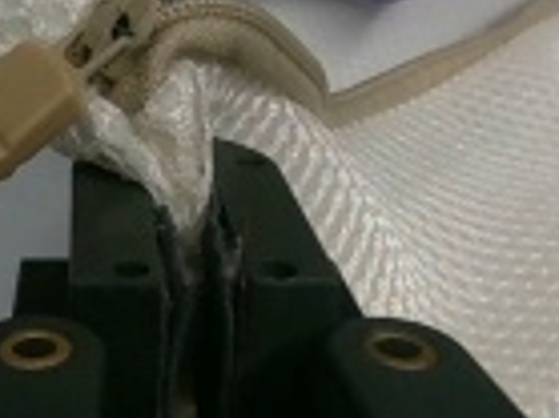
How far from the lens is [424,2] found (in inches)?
9.81

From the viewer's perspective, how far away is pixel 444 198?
20.2 centimetres

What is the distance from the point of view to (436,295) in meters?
0.18

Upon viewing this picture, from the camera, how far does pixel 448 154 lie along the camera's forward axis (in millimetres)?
212

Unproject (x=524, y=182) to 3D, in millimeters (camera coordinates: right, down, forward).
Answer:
(53, -6, 212)

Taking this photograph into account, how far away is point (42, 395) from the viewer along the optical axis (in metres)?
0.07

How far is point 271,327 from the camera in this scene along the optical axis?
0.08m

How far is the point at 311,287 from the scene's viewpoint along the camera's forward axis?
80mm

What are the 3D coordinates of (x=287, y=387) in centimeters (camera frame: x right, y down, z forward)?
(0.0, 1.6, 8.0)

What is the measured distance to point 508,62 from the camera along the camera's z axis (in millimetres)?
240

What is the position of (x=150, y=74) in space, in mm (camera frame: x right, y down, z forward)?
(-15, -16, 100)

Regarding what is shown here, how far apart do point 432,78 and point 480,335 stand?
0.07m

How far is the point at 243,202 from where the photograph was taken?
0.10 meters
